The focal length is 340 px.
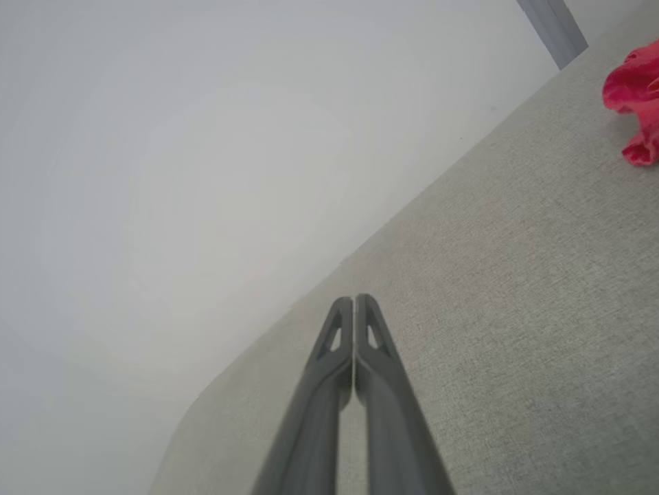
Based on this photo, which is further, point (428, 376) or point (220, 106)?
point (220, 106)

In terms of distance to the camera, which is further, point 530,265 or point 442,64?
point 442,64

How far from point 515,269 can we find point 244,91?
465mm

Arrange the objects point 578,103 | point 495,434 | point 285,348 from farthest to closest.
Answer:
1. point 285,348
2. point 578,103
3. point 495,434

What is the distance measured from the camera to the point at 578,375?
16.2cm

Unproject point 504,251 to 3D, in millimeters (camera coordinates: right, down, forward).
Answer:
(130, 3, 244)

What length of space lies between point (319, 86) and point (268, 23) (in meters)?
0.112

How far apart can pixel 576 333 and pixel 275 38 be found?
524 millimetres

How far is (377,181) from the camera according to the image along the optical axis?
57.4cm

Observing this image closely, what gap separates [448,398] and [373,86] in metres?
0.466

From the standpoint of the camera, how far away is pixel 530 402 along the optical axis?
173mm

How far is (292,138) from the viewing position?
0.546m

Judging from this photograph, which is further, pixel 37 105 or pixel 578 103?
pixel 37 105

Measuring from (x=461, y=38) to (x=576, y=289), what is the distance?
468 millimetres

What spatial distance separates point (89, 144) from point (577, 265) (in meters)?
0.649

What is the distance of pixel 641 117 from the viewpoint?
0.169 meters

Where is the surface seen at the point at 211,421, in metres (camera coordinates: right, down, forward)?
(-0.177, 0.262, 0.517)

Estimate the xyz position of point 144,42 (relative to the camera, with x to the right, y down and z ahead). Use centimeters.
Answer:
(-27.0, -30.0, 49.9)

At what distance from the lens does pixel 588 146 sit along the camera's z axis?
24.4 centimetres

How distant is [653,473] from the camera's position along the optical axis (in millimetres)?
122

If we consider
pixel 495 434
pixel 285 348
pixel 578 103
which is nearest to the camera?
pixel 495 434

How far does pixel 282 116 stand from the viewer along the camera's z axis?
0.534 m

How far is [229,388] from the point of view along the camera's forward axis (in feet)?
1.768
